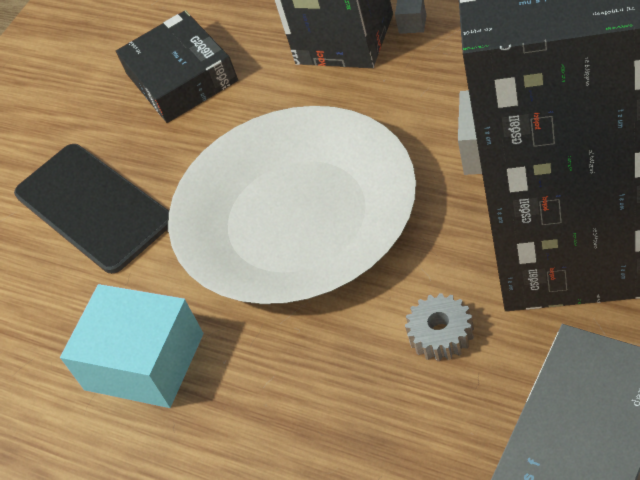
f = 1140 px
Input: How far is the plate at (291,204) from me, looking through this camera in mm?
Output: 874 millimeters
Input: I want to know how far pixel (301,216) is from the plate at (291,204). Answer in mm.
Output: 16 millimeters
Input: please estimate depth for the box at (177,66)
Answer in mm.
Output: 962 millimeters
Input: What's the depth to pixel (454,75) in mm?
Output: 926 millimeters
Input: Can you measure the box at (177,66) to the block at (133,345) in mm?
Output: 289 millimeters
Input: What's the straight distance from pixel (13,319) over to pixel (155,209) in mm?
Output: 137 millimeters
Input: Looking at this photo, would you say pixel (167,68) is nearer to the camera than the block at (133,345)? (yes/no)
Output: no
